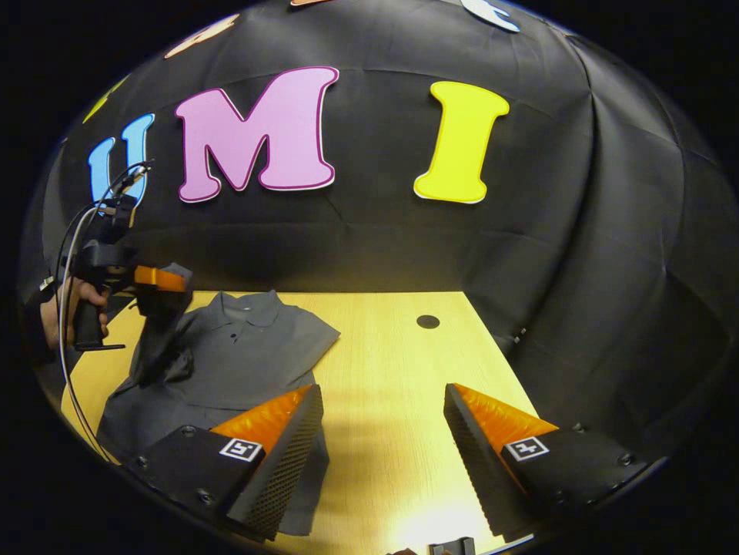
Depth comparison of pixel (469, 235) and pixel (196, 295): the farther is pixel (196, 295).
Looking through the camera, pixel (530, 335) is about 0.603 m away.
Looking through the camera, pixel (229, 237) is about 0.511 m away.
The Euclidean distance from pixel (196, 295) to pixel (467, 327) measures 0.792 m.
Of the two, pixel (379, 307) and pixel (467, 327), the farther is pixel (379, 307).
